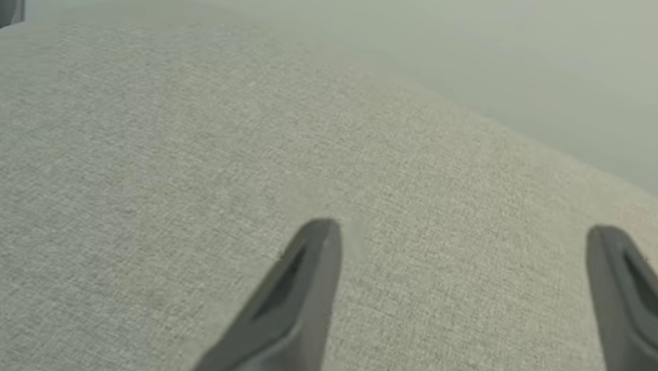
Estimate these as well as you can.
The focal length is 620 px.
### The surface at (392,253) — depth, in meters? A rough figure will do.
Somewhere near 0.30 m.

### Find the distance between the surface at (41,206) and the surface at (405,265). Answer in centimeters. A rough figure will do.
Close to 16 cm.

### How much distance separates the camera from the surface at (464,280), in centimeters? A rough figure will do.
Maybe 30 cm.

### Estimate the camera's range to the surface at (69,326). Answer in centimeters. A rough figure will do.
Its depth is about 23 cm.

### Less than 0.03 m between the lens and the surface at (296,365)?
no

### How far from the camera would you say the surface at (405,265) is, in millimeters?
It's about 296 mm away.

